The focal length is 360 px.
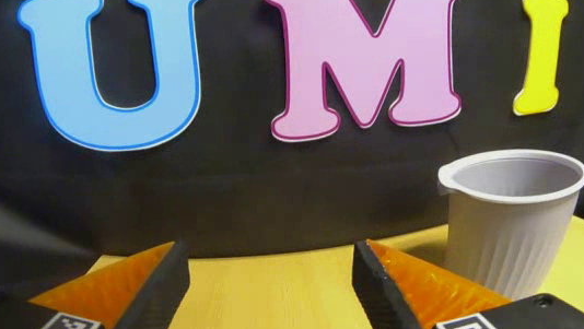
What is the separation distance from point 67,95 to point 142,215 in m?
0.299

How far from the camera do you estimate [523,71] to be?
635 mm

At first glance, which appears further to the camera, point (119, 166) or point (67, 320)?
point (119, 166)

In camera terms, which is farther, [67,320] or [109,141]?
[109,141]

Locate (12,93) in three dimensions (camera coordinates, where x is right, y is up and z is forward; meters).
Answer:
(-0.536, 0.120, 0.504)

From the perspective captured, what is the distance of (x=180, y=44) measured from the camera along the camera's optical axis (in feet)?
1.701

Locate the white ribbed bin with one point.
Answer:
(510, 219)

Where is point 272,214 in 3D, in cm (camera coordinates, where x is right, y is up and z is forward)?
(-3.6, -11.4, 68.1)

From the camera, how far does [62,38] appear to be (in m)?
0.480

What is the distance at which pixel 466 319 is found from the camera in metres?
0.091

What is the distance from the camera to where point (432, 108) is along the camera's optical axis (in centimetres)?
63.1

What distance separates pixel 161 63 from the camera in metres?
0.526

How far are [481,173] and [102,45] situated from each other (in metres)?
0.726

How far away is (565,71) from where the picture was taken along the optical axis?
0.658m

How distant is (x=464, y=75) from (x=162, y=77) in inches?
22.40

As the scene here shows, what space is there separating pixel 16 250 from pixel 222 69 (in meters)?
0.707

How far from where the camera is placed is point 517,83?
0.644 m

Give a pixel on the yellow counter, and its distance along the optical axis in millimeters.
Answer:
(245, 322), 551 millimeters
